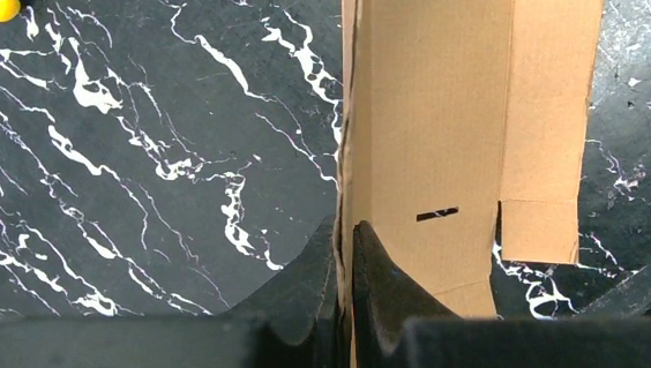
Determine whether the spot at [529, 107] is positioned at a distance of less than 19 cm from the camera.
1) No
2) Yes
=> 1)
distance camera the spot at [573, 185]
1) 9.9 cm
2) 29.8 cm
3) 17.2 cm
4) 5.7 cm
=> 2)
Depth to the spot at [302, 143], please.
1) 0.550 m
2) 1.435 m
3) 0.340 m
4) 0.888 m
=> 3)
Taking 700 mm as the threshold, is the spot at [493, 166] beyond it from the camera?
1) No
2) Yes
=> 1)
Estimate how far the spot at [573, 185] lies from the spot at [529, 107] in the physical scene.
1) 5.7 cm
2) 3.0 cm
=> 1)
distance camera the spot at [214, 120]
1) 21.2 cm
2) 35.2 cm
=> 2)
